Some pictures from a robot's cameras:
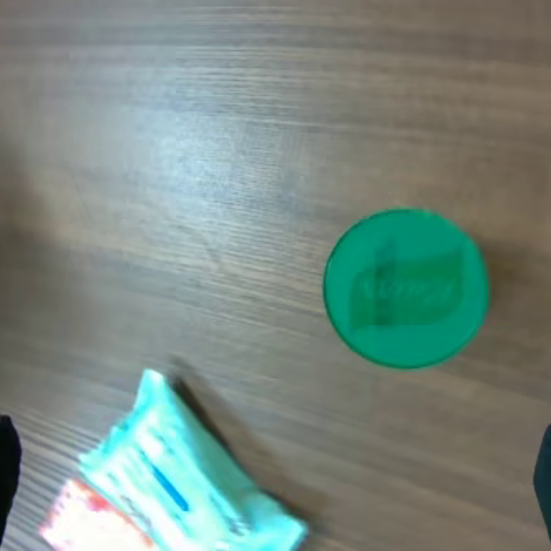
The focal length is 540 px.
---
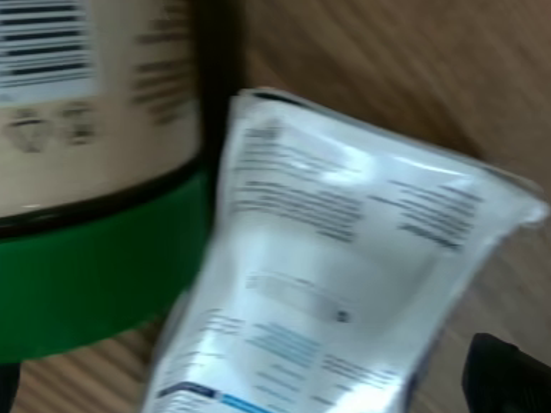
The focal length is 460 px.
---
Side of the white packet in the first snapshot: left.
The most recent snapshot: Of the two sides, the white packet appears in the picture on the right.
